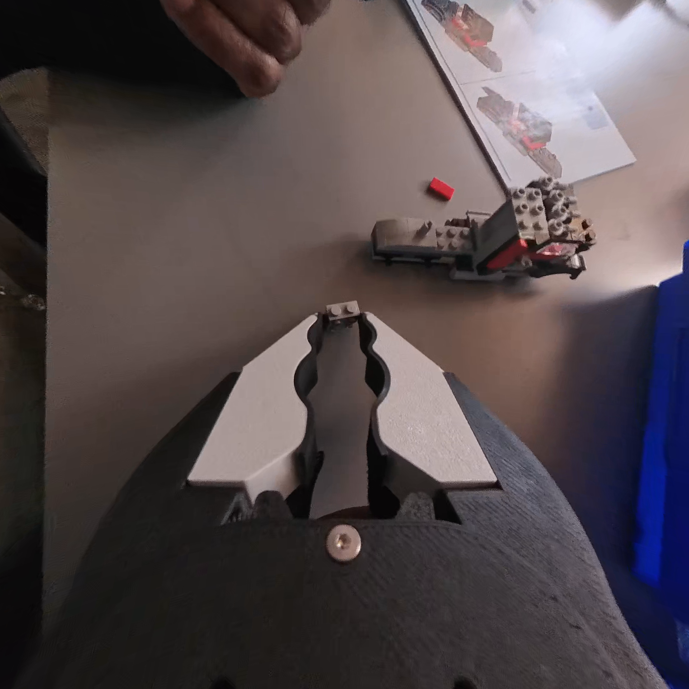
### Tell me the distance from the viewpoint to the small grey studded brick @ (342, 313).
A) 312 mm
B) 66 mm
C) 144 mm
C)

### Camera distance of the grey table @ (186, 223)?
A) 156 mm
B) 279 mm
A)

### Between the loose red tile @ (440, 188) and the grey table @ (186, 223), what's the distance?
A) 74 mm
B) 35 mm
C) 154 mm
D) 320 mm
C)

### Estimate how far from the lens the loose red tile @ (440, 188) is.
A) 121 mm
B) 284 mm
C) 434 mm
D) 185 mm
D)

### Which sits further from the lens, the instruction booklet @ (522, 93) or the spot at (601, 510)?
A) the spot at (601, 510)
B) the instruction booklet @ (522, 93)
B)

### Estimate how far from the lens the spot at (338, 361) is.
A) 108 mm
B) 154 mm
B)

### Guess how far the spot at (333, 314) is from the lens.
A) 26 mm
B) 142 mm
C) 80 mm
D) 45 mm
B)

